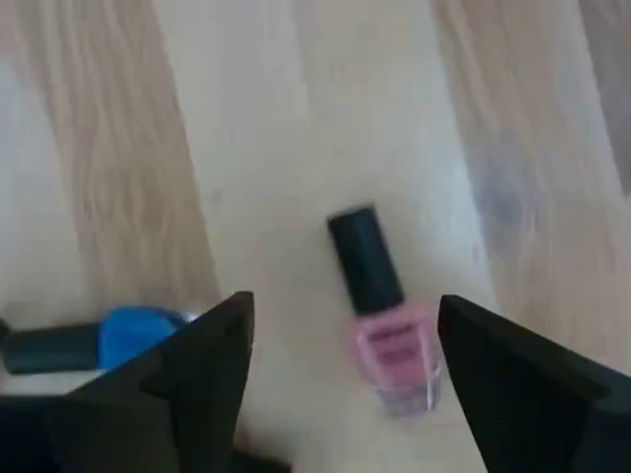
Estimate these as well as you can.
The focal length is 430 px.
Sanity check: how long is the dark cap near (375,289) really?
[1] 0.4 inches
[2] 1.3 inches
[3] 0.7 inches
[2] 1.3 inches
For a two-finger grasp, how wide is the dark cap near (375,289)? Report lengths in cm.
1.6 centimetres
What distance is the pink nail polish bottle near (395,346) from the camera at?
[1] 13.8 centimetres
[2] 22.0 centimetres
[1] 13.8 centimetres
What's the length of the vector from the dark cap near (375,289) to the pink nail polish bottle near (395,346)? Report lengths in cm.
1.9 centimetres
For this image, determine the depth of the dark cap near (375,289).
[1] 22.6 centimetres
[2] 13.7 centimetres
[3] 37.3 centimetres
[2] 13.7 centimetres
